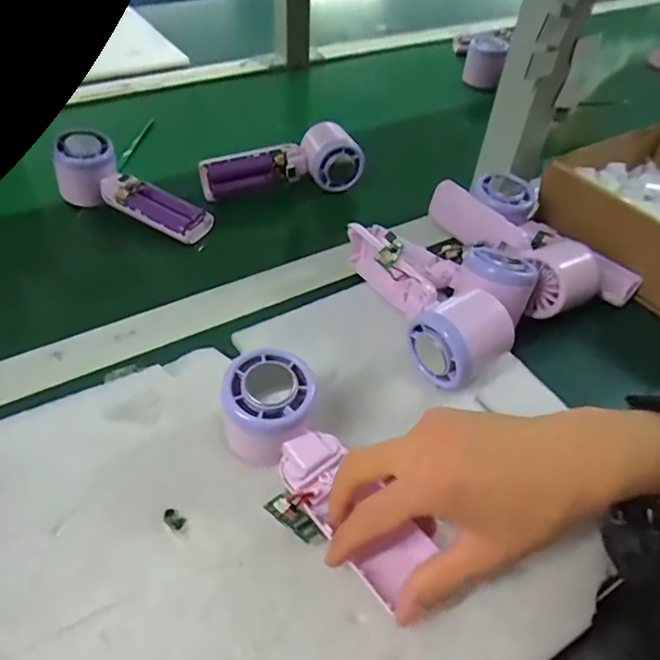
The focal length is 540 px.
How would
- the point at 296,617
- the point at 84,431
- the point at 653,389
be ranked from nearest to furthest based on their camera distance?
the point at 296,617 → the point at 84,431 → the point at 653,389

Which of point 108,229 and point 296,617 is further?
point 108,229

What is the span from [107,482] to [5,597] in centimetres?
7.5

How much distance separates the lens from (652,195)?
54.4cm

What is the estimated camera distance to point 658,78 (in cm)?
99.8

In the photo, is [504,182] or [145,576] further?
[504,182]

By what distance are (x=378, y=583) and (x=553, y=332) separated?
0.837 feet

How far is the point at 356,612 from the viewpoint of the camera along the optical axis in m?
0.29

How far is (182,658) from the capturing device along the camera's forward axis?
0.882ft

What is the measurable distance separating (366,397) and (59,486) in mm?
201

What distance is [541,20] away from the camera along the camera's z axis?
0.41 m

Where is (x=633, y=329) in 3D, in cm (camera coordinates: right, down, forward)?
(25.4, 0.0, 45.3)

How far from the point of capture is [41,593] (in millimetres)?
281

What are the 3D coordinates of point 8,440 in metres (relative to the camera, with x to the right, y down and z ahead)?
(-0.202, 0.070, 0.342)

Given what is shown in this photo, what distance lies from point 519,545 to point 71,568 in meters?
0.23

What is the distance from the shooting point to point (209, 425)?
35.6cm

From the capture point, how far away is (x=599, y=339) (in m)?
0.45

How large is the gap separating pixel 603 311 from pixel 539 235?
83 millimetres

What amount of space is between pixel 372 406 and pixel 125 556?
0.18m

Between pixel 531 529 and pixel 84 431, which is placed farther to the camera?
pixel 84 431

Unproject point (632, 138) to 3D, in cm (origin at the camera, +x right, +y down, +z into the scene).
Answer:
(32.0, -20.3, 57.2)

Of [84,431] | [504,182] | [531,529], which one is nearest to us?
[531,529]

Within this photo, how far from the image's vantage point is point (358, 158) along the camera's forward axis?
1.811 feet
